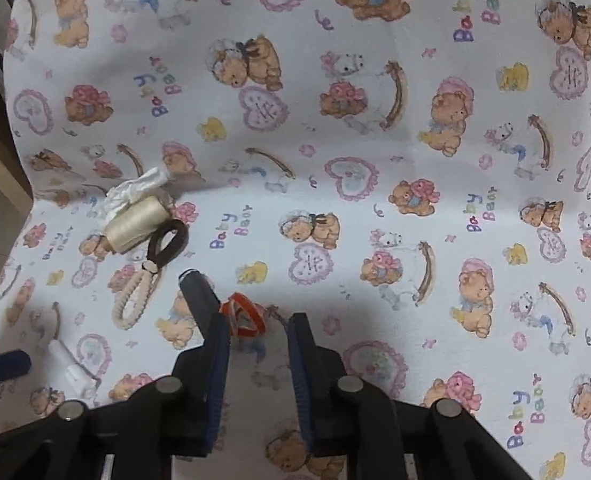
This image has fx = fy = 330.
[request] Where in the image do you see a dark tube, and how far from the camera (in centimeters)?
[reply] column 200, row 300, 17.2 cm
